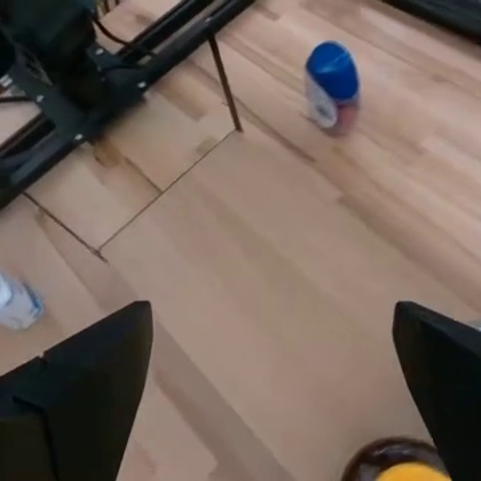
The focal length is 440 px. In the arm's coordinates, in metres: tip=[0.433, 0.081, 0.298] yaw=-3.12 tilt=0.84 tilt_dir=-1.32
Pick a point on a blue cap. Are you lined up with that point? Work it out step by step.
Blue cap: at (330, 67)
Spot straight below the gripper: (333, 412)
Offset right in the picture ≈ 0.030 m
Offset up in the picture ≈ 0.312 m
Picture right, in the arm's axes = (cos(yaw), sin(yaw)) = (cos(-3.12), sin(-3.12)) = (-1.000, -0.022)
Picture up, in the arm's axes = (-sin(yaw), cos(yaw)) = (0.022, -1.000)
Move = offset right * picture right + offset up * picture up = 0.030 * (-1.000, -0.022) + 0.312 * (0.022, -1.000) = (-0.023, -0.313) m
New position = tip + move = (0.433, 0.081) + (-0.023, -0.313) = (0.410, -0.232) m
Distance to move = sqrt((-0.023)^2 + (-0.313)^2) = 0.314 m
Lined up (within 0.02 m)? 0.314 >= 0.02, so no
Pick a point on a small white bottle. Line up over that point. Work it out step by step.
Small white bottle: at (4, 299)
Spot straight below the gripper: (333, 412)
Offset right in the picture ≈ -0.304 m
Offset up in the picture ≈ 0.107 m
Picture right, in the arm's axes = (cos(yaw), sin(yaw)) = (cos(-3.12), sin(-3.12)) = (-1.000, -0.022)
Picture up, in the arm's axes = (-sin(yaw), cos(yaw)) = (0.022, -1.000)
Move = offset right * picture right + offset up * picture up = -0.304 * (-1.000, -0.022) + 0.107 * (0.022, -1.000) = (0.306, -0.100) m
New position = tip + move = (0.433, 0.081) + (0.306, -0.100) = (0.739, -0.019) m
Distance to move = sqrt(0.306^2 + (-0.100)^2) = 0.322 m
Lined up to begin with (within 0.02 m)? 0.322 >= 0.02, so no
